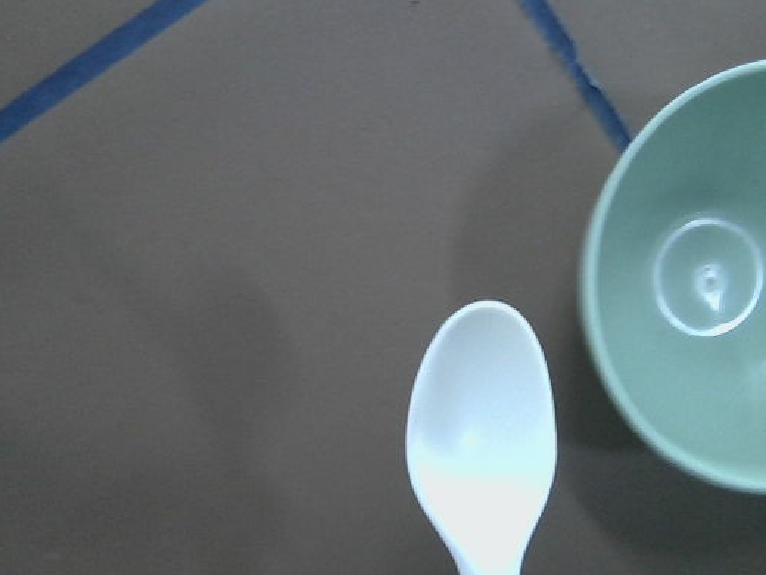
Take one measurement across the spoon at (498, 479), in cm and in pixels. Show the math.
Physical size: about 3.2 cm
Edges: (410, 479), (554, 479)
Apparent size = 554 - 410 = 144 px
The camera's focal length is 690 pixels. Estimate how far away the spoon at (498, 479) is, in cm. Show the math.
Depth = focal length * physical size / apparent size = 690 * 3.2 / 144 = 15.3 cm
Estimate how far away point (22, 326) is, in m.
0.24
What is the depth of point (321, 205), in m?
0.26
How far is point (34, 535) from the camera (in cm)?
24.6
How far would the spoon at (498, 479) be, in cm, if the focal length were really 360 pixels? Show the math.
Depth = focal length * physical size / apparent size = 360 * 3.2 / 144 = 8.0 cm
